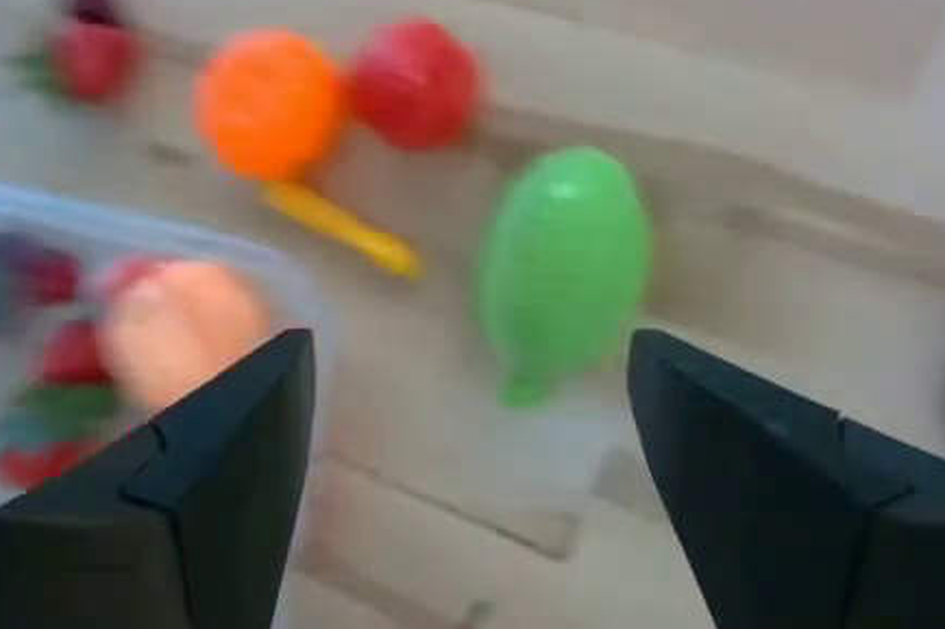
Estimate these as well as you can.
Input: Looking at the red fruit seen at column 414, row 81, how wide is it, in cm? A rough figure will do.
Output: 4 centimetres
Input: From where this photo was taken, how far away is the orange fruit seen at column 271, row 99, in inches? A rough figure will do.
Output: 9 inches
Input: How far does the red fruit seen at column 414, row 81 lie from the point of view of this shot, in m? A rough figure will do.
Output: 0.22 metres
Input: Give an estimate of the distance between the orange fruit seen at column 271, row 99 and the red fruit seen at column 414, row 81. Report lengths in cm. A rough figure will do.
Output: 5 centimetres
